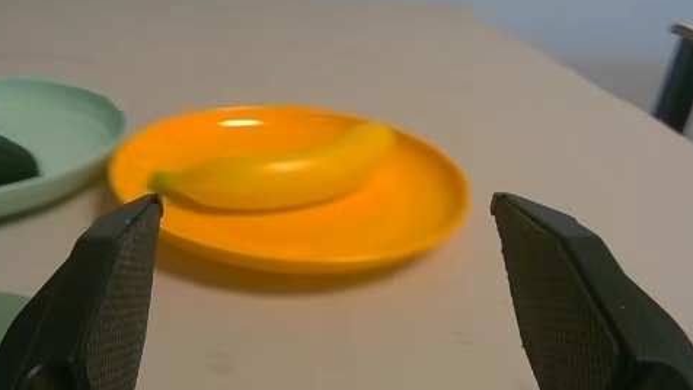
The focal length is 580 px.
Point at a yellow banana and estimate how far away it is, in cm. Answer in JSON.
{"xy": [313, 173], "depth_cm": 30.4}
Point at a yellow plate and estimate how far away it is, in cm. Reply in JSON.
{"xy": [414, 203], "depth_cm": 31.7}
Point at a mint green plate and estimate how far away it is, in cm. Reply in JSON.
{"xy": [69, 125], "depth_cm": 38.1}
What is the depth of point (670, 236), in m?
0.312
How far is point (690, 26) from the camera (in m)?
1.054
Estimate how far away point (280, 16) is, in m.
0.789
